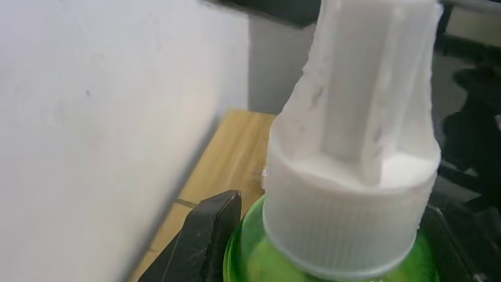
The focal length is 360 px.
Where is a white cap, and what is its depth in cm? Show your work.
Pixel: (354, 156)
Endpoints: (279, 116), (432, 130)
Span in the image = sqrt((432 - 279)^2 + (130 - 116)^2) = 154 px
Actual span: about 2.5 cm
Depth = focal length * actual span / span in the image = 360 * 2.5 / 154 = 5.8 cm
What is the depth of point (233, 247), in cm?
7.0
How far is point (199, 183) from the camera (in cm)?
47.4
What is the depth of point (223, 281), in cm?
6.8
